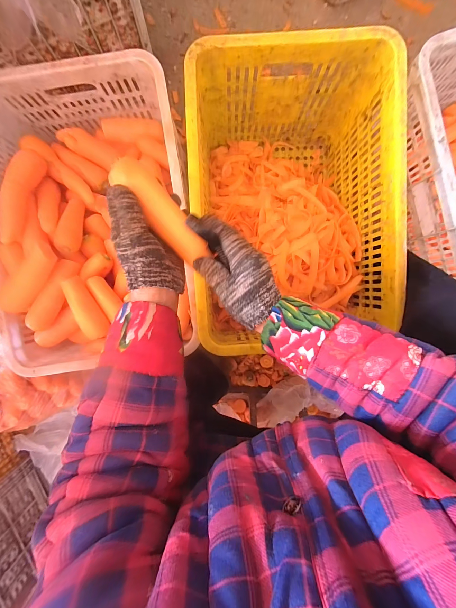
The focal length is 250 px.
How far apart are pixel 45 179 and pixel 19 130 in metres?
0.138

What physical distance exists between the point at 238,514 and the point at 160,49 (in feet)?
3.302

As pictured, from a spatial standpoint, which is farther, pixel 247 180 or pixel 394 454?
pixel 247 180

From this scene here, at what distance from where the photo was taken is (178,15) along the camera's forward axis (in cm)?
69.2

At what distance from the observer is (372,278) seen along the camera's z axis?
0.509m

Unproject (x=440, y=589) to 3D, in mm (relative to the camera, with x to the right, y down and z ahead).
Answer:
(99, 133, 118)

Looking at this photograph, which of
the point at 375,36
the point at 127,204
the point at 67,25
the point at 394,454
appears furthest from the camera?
the point at 67,25

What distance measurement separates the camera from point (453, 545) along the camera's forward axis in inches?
4.83

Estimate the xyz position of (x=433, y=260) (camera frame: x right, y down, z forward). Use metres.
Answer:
(0.432, -0.091, 0.531)

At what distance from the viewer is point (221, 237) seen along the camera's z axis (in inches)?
11.02

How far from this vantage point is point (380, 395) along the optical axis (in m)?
0.237

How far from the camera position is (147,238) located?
0.256m

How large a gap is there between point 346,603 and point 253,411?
0.581m

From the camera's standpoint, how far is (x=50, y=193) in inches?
20.24

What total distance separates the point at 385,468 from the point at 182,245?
0.267m

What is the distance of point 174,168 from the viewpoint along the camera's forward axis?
432 mm

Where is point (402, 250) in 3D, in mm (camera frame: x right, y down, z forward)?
(296, -90, 430)

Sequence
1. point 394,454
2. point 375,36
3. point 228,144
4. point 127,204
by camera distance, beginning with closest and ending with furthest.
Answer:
1. point 394,454
2. point 127,204
3. point 375,36
4. point 228,144

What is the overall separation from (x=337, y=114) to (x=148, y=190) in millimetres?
567

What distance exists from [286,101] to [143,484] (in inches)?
27.77

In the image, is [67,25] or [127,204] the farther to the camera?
[67,25]

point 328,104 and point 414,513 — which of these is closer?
point 414,513

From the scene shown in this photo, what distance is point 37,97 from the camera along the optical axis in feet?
1.550
